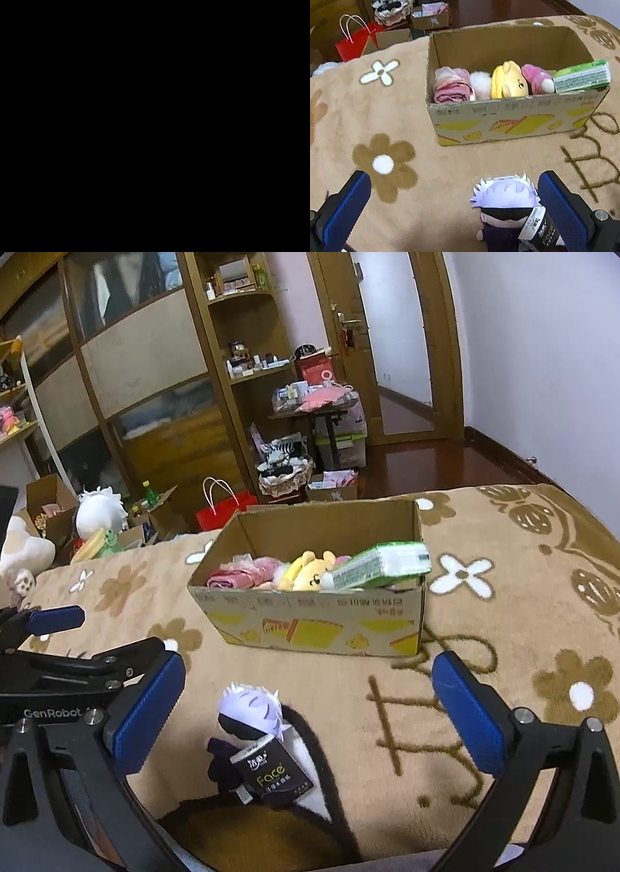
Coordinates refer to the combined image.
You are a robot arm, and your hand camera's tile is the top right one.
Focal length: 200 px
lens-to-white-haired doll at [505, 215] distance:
21.7 cm
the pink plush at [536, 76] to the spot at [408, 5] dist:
116.0 cm
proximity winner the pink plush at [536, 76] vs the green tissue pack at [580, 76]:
the green tissue pack
